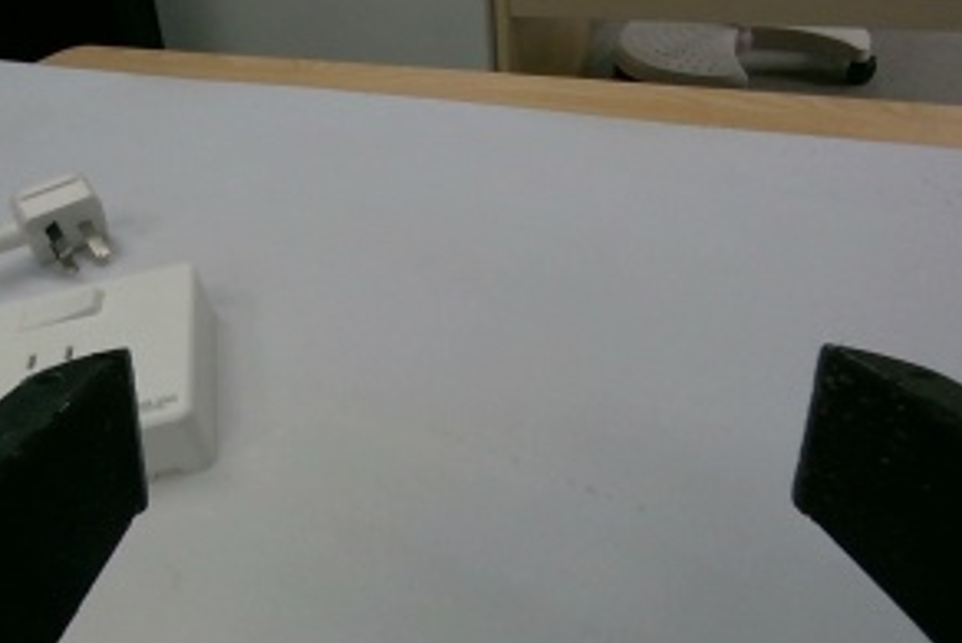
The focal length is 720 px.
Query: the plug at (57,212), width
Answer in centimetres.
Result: Somewhere near 3.5 centimetres.
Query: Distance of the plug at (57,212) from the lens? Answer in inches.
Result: Its depth is about 12.5 inches.
